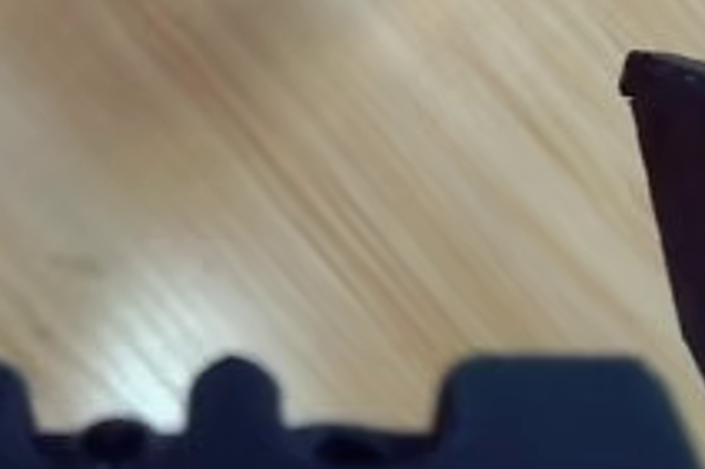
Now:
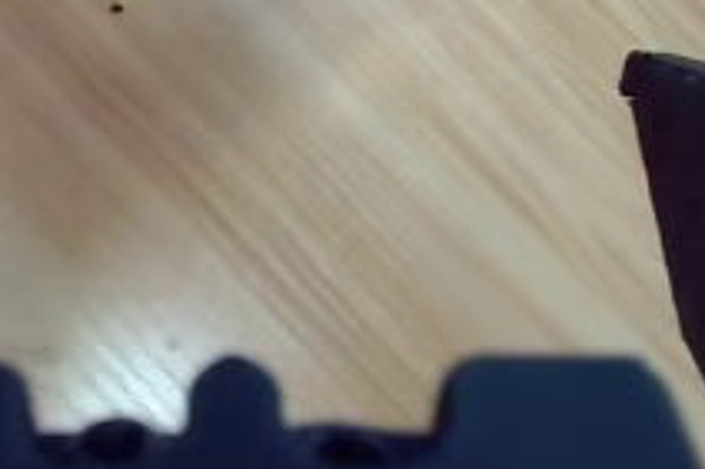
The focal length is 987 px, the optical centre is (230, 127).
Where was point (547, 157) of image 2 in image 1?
[585, 107]
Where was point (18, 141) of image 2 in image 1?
[75, 64]
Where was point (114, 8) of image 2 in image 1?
out of view
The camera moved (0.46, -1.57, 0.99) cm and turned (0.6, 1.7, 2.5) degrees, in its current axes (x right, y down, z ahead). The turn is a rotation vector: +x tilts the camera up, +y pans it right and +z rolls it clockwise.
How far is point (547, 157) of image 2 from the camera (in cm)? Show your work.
Same point in image 1: (585, 107)
Lens distortion: small
Corrected for the turn = (585, 107) rotated by (-0.6, -1.7, -2.5) degrees = (551, 103)
Parallax in y = 103 − 157 = -54 px
Pixels from centre = 103 − 127 = -24 px
Depth = (focal length × move down − pixels from centre × move ahead) ÷ parallax = (987 × (-1.57) − (-24) × 0.99) ÷ (-54) = (-1549.59 − (-23.76)) ÷ (-54) = -1525.83 ÷ (-54) = 28.3 cm
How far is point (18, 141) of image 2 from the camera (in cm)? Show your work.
Same point in image 1: (75, 64)
Lens distortion: small
Corrected for the turn = (75, 64) rotated by (-0.6, -1.7, -2.5) degrees = (43, 82)
Parallax in y = 82 − 141 = -59 px
Pixels from centre = 82 − 127 = -45 px
Depth = (focal length × move down − pixels from centre × move ahead) ÷ parallax = (987 × (-1.57) − (-45) × 0.99) ÷ (-59) = (-1549.59 − (-44.55)) ÷ (-59) = -1505.04 ÷ (-59) = 25.5 cm
